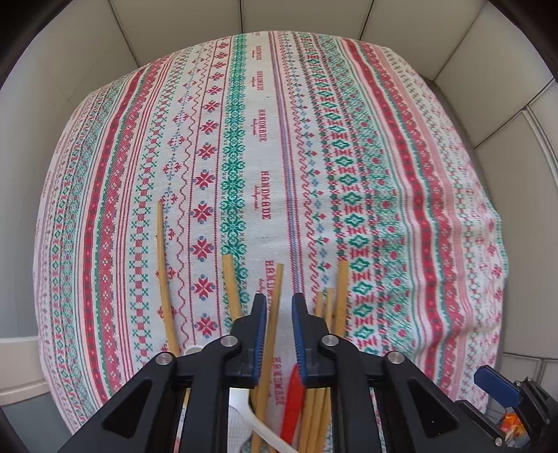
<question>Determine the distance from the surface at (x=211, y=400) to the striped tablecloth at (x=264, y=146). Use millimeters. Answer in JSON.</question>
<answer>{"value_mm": 173}</answer>
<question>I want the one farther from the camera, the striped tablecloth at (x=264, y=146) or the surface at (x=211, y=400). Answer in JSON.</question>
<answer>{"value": "striped tablecloth at (x=264, y=146)"}</answer>
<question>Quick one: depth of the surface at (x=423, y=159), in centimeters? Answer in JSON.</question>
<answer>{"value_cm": 17.1}</answer>
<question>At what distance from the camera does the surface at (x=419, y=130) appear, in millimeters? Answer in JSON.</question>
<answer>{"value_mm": 178}</answer>
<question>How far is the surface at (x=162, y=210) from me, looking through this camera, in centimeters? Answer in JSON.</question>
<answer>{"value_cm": 15.2}</answer>
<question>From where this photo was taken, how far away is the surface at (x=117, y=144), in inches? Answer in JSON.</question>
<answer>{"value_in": 6.4}</answer>
